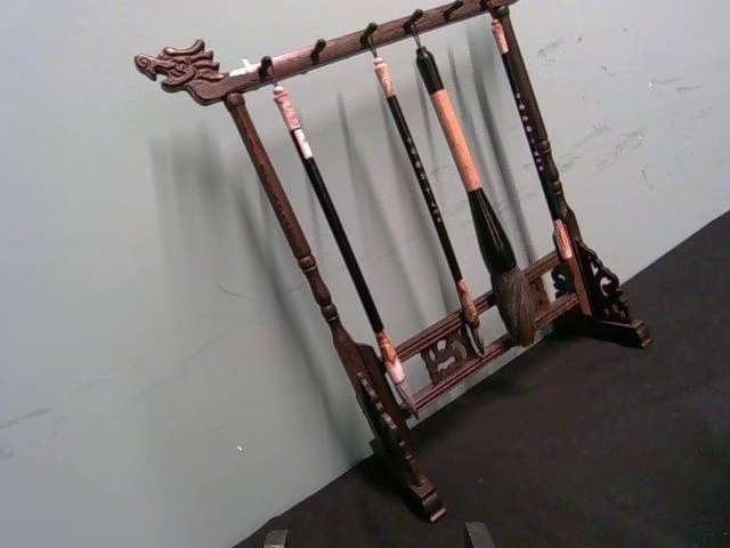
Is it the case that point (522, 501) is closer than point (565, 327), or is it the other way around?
point (522, 501)

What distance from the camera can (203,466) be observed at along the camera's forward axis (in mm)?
461

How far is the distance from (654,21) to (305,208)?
55.3cm

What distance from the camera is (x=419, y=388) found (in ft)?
1.590

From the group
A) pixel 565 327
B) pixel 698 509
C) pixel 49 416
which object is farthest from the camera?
pixel 565 327

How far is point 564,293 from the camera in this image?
50.8cm

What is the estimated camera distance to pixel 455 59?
52.1 centimetres

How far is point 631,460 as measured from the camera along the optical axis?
0.381 m

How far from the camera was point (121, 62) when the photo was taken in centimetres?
42.8

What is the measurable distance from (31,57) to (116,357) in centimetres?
28.8

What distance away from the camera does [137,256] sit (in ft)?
1.437

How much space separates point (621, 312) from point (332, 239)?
0.323 m

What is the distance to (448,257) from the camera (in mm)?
452

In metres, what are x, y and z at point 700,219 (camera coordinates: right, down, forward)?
(0.489, -0.069, 0.652)

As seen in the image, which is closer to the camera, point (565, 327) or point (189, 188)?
point (189, 188)

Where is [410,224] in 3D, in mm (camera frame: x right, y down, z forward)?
(49, -48, 511)

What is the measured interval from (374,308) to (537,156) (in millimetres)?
233

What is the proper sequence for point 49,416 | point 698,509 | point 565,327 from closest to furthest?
point 698,509, point 49,416, point 565,327

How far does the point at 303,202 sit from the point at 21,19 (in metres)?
0.300

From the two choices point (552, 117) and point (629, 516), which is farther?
point (552, 117)

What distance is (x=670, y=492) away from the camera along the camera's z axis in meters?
0.349

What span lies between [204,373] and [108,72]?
30.8 cm

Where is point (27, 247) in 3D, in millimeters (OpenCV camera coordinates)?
(-313, -18, 411)
